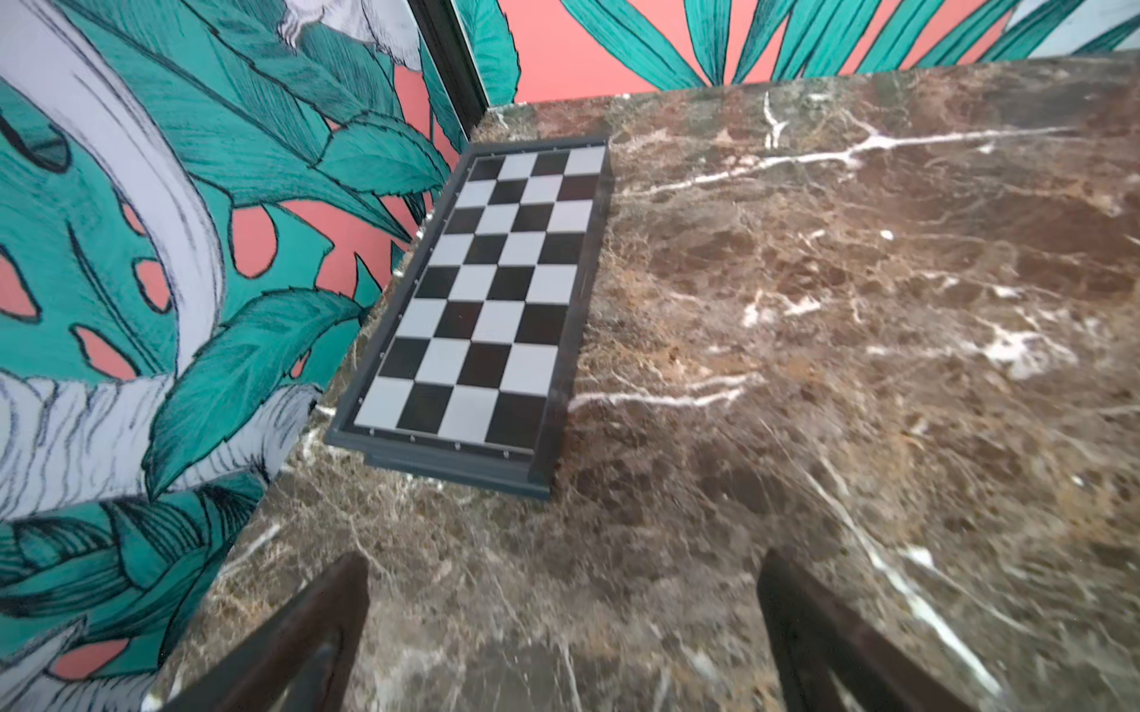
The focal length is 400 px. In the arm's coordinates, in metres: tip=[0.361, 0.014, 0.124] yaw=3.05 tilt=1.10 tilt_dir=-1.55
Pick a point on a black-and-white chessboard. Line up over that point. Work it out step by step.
Black-and-white chessboard: pixel (493, 295)
Where the gripper would land: (610, 611)
Error right in the image: about -0.054 m
Error up in the image: about 0.156 m
Image right, in the arm's axes = (cos(yaw), sin(yaw)) = (cos(3.05), sin(3.05)) = (-0.996, 0.091)
Image up, in the arm's axes = (-sin(yaw), cos(yaw)) = (-0.091, -0.996)
Move = error right * image right + error up * image up = -0.054 * (-0.996, 0.091) + 0.156 * (-0.091, -0.996) = (0.040, -0.160) m
New position = tip + move = (0.361, 0.014) + (0.040, -0.160) = (0.401, -0.146) m
Distance to move = sqrt(0.040^2 + (-0.160)^2) = 0.165 m
Lined up before moving (within 0.02 m)? 0.165 >= 0.02, so no
